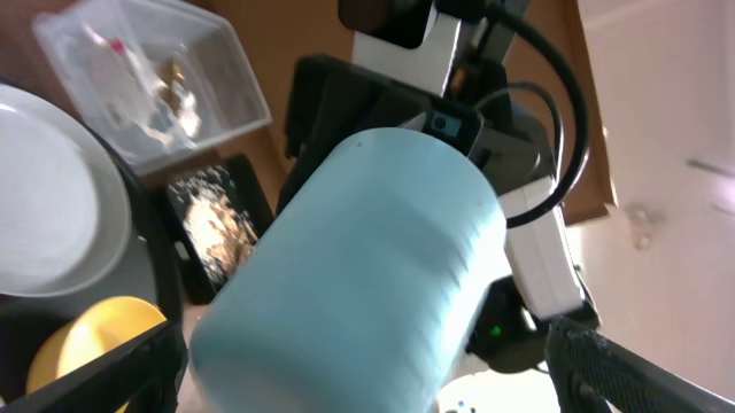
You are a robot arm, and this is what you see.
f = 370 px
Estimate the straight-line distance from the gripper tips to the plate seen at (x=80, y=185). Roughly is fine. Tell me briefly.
Around 408mm, I'd say.
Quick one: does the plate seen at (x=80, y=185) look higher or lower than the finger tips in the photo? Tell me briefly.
In the photo, the plate seen at (x=80, y=185) appears higher than the finger tips.
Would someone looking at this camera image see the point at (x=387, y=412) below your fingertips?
Yes.
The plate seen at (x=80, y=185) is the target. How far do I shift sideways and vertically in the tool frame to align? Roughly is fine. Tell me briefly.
Move the gripper 292mm to the left and 73mm down.
